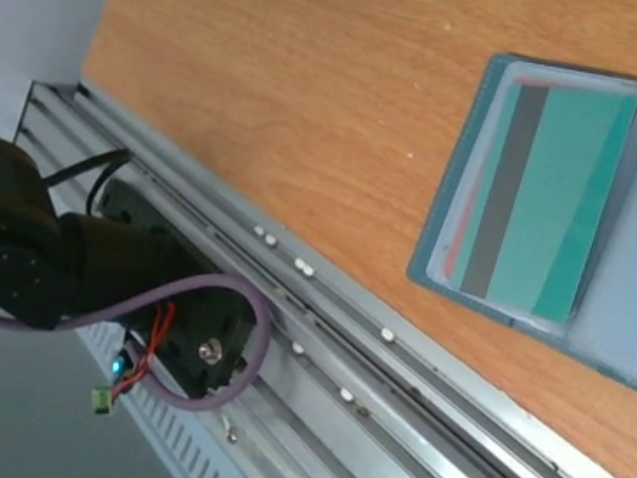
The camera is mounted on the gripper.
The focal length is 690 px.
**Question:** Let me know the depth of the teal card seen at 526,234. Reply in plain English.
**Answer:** The teal card seen at 526,234 is at a depth of 10.3 inches.

